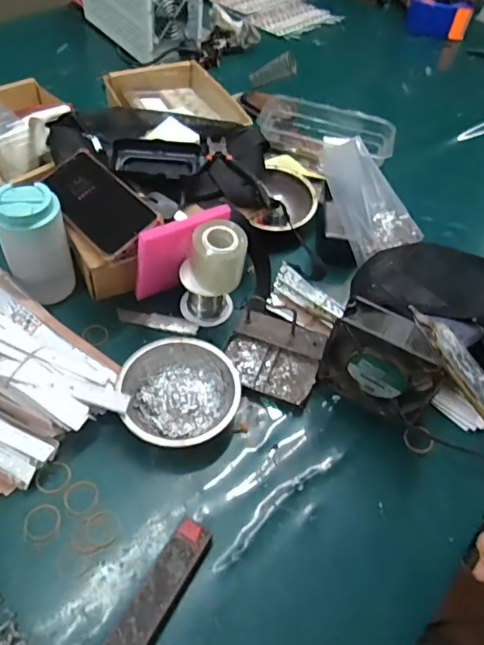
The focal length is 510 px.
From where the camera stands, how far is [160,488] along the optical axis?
501 mm

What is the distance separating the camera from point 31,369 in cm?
51.0

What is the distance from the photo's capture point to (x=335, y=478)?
1.716 ft

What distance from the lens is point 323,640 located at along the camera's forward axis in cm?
45.0

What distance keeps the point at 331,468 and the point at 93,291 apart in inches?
14.10

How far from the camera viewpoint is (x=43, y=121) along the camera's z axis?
2.148 ft

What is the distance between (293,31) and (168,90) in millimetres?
490

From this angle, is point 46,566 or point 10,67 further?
point 10,67

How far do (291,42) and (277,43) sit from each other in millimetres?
68

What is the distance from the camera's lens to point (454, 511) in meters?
0.532

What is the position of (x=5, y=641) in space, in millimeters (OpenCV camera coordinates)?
(-192, 259, 411)

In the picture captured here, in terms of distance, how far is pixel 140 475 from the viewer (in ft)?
1.663

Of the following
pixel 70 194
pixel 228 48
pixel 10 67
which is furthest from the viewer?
pixel 228 48

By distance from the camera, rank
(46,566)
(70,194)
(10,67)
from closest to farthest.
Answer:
1. (46,566)
2. (70,194)
3. (10,67)

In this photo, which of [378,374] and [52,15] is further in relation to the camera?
[52,15]

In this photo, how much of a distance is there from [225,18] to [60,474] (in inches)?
40.01

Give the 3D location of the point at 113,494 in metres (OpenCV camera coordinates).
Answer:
(-0.125, 0.167, 0.492)

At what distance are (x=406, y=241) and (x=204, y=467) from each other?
0.432m

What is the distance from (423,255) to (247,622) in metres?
0.473

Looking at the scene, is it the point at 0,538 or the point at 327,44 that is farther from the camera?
the point at 327,44

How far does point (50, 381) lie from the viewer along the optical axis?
0.511 m

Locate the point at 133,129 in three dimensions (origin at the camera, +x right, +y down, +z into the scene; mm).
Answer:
(-163, -289, 757)

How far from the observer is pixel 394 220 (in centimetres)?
73.0
